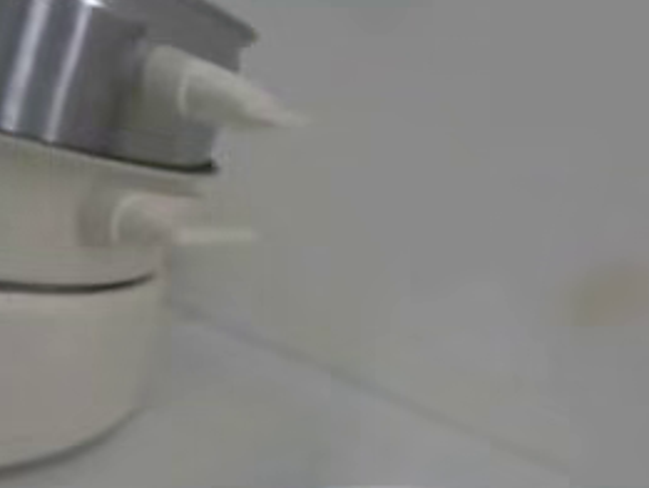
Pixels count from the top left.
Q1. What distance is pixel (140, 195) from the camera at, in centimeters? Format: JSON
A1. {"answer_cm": 36.4}

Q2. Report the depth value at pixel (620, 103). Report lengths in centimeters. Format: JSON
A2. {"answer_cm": 59.9}

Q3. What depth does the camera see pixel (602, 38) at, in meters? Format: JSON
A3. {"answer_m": 0.602}

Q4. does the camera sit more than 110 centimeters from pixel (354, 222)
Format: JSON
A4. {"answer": false}

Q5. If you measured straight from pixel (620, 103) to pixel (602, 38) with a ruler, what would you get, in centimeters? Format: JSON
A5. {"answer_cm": 5.0}

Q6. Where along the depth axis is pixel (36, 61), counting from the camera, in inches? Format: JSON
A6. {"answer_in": 12.8}

